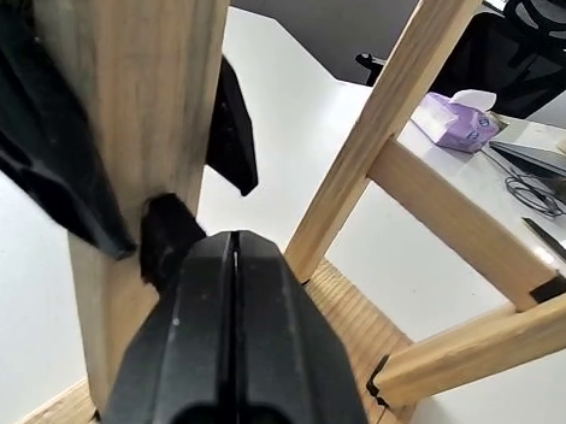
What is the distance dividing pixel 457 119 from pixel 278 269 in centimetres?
70.4

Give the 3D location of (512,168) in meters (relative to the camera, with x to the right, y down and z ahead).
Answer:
(0.463, -0.089, 0.797)

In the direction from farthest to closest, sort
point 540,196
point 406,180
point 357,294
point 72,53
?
1. point 540,196
2. point 357,294
3. point 406,180
4. point 72,53

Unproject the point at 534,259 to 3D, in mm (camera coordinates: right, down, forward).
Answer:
(119, 23, 187)

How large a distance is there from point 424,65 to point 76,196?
175 mm

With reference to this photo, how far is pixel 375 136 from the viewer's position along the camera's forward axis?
0.692 feet

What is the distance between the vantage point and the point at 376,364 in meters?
0.262

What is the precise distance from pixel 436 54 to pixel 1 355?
265 millimetres

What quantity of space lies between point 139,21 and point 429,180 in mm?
177

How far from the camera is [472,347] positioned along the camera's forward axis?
0.203 m

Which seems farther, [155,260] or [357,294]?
[357,294]

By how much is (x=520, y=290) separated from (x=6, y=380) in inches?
10.14

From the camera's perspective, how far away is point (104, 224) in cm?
7.3

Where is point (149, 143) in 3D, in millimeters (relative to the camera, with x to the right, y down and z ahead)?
(-33, -17, 87)

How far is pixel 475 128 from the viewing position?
70.7cm

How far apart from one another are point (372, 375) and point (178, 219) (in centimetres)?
21.1

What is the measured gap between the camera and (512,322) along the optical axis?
0.633 feet

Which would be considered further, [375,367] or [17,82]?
[375,367]

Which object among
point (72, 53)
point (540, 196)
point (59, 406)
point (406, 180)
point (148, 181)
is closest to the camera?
point (72, 53)

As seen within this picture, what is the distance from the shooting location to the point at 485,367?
0.203 meters

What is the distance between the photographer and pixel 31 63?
68 mm

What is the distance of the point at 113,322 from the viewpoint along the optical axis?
0.114 meters

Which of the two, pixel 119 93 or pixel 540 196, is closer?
pixel 119 93
